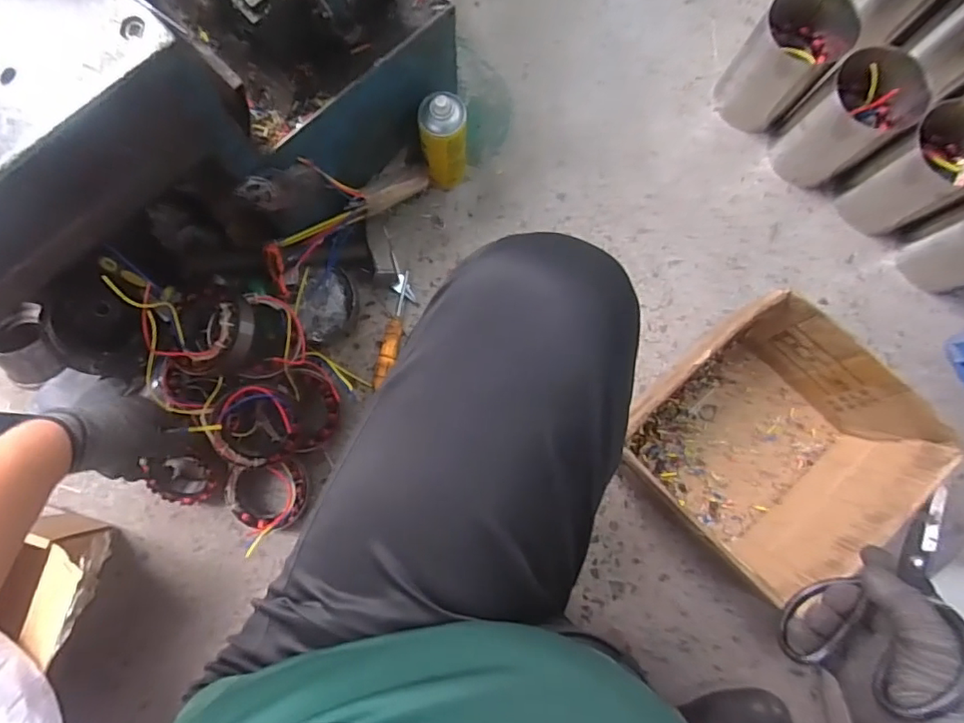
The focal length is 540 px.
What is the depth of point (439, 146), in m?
0.752
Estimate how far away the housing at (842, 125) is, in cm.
78.7
